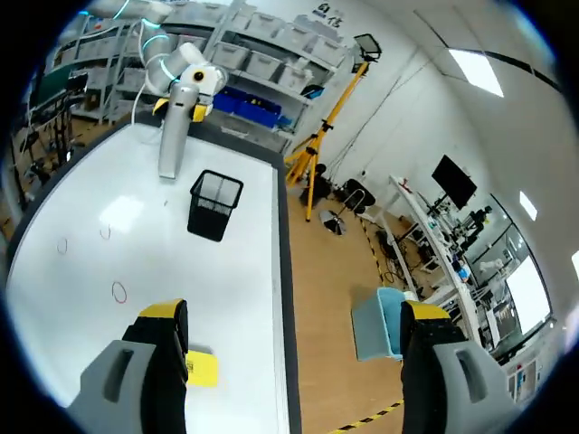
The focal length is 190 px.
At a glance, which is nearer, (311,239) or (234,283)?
(234,283)

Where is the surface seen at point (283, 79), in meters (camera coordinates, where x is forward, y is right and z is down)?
(1.384, -0.098, -1.298)

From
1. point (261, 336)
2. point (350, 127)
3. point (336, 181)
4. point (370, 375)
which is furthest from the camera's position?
point (336, 181)

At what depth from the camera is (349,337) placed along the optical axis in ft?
3.90

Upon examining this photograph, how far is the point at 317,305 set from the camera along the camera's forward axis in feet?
4.21

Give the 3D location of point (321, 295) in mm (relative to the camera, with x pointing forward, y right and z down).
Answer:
(1363, 207, 561)

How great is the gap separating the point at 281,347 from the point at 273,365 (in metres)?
0.04

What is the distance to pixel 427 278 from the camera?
2.50m

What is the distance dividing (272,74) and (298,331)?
2.09 m

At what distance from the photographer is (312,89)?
153.3 cm

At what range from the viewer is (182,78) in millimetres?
256

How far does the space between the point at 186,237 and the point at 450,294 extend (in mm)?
1801

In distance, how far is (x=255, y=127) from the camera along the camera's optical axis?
1911 millimetres

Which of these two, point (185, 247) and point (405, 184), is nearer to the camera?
point (185, 247)

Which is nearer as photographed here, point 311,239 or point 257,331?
point 257,331

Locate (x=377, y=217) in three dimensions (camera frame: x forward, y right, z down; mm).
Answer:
(2634, 1231, -59)

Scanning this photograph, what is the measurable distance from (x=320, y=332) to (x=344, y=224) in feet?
4.38

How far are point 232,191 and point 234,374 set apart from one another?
0.31 m

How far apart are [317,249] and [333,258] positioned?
7.16 inches

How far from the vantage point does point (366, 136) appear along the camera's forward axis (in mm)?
2304

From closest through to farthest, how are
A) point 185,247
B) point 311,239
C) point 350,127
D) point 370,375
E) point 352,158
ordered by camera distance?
point 185,247 < point 370,375 < point 311,239 < point 350,127 < point 352,158

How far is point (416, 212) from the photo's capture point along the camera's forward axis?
1.68 metres

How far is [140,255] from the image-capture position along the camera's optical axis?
234 millimetres
